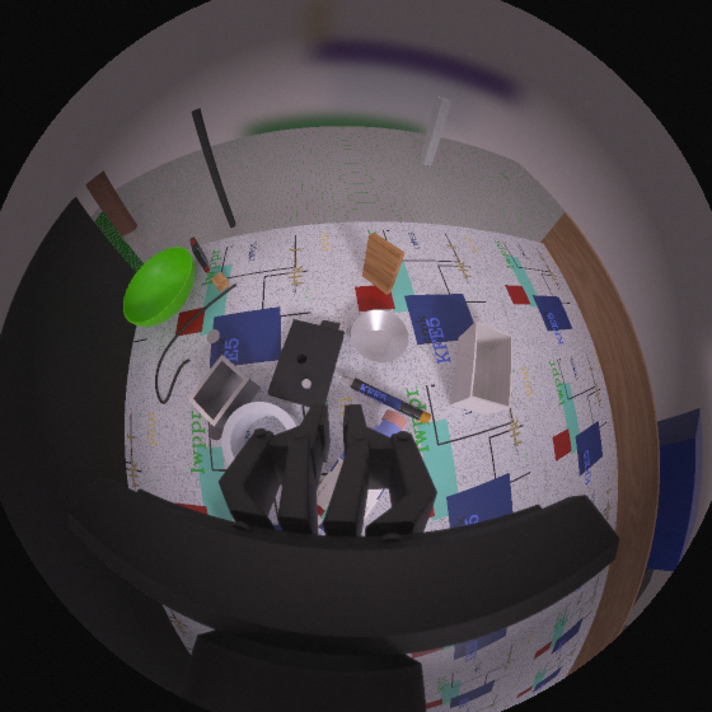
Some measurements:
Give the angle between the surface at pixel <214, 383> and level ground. 89 deg
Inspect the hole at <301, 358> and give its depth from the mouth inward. 16 mm
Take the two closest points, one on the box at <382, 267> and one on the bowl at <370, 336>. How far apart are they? 46 mm
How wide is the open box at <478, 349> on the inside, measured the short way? 63 mm
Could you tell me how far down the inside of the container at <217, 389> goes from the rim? 45 mm
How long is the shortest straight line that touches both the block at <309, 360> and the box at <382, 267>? 106 mm
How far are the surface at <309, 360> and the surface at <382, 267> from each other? 175 mm
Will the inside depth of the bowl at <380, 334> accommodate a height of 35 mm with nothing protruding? no
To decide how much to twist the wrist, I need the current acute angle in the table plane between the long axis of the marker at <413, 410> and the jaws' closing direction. 26 deg
